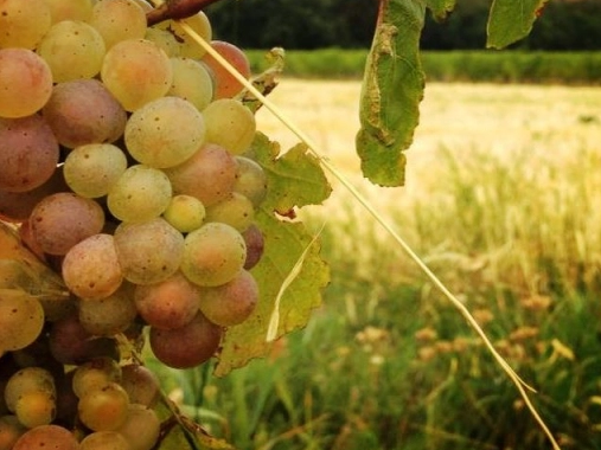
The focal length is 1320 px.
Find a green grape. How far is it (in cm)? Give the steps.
Pixel: (84, 114)
Edges: (45, 105), (125, 123)
Apparent size = √((125 - 45)² + (123 - 105)²) = 82 px
Physical size ≈ 1.6 cm
Distance = focal length × physical size / apparent size = 1320 × 1.6 / 82 = 25.8 cm
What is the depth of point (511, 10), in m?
0.306
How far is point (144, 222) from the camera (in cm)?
25.5
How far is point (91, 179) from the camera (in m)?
0.253
